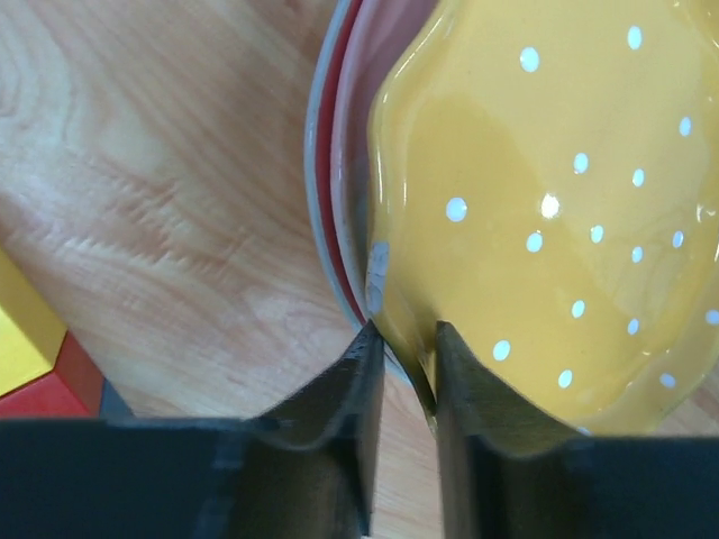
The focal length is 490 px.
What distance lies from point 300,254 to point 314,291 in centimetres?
1.6

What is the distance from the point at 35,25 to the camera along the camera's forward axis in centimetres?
14.1

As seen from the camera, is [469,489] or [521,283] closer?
[469,489]

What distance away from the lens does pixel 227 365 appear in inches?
7.27

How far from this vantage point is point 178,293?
0.565 feet

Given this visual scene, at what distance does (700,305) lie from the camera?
0.20 meters

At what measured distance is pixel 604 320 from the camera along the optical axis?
7.05 inches

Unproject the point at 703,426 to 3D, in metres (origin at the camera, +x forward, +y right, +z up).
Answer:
(0.338, 0.261, -0.119)

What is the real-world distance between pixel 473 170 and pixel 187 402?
0.13 meters

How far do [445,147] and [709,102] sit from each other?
12.3 centimetres

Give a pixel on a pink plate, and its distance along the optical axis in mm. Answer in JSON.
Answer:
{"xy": [374, 56], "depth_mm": 127}

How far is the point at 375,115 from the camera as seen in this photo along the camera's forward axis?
0.383ft

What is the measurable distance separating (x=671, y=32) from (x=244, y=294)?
180 millimetres

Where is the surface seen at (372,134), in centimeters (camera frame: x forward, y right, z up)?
(11.8, 0.3, 3.3)

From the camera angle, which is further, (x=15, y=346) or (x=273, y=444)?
(x=15, y=346)

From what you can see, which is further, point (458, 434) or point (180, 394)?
point (180, 394)

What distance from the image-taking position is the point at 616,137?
162 millimetres

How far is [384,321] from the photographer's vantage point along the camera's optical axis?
12.9cm
